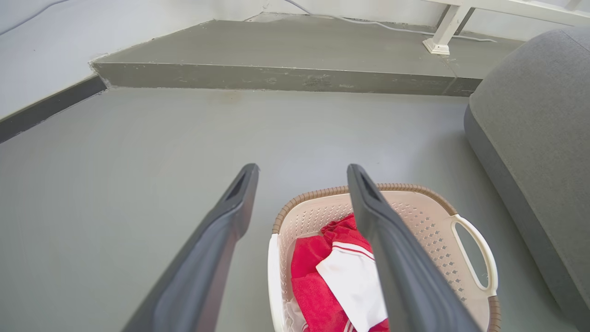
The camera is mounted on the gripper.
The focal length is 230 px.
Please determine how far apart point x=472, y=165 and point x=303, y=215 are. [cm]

Estimated: 49.5 cm.

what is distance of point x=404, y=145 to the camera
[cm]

58.4 cm, roughly.

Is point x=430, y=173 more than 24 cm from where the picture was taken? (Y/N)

Y

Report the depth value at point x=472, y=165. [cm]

56.5 cm from the camera.

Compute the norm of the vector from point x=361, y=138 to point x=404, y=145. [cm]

About 11.5 cm.

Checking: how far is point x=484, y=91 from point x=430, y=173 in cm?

I'd say 21.9 cm.

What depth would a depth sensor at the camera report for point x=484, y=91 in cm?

That's 49.8 cm.

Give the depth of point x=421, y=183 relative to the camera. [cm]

Somewhere near 52.3 cm.

